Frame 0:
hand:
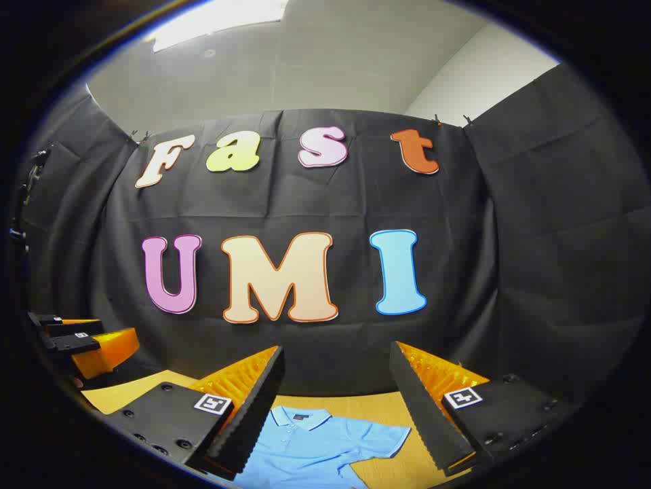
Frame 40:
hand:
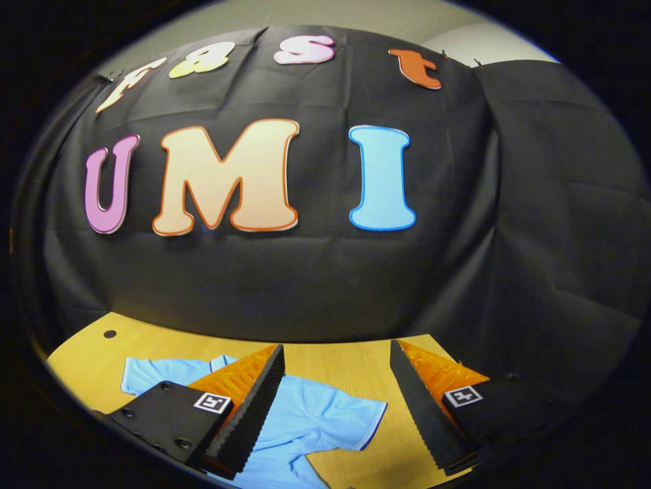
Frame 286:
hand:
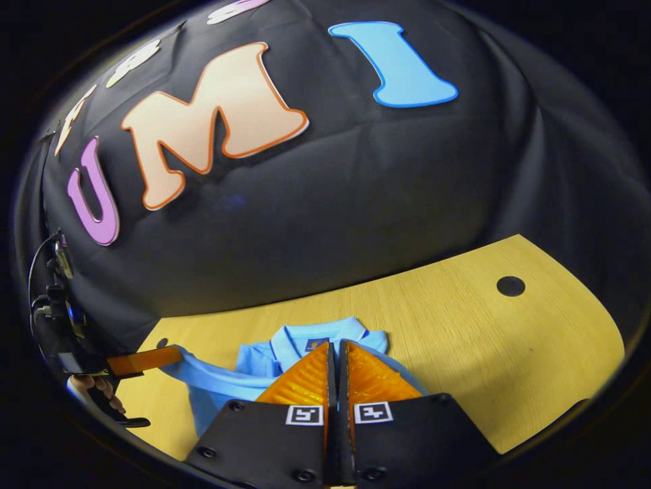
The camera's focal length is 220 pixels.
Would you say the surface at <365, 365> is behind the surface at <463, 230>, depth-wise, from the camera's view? No
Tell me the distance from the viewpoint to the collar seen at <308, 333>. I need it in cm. 33.7cm
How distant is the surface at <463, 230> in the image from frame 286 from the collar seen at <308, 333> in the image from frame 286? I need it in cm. 37.7cm
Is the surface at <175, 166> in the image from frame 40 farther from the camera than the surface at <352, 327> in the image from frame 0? No
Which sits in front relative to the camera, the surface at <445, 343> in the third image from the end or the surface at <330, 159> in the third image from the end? The surface at <445, 343> in the third image from the end
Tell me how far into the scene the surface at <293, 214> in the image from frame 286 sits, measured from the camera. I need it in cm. 35.3cm
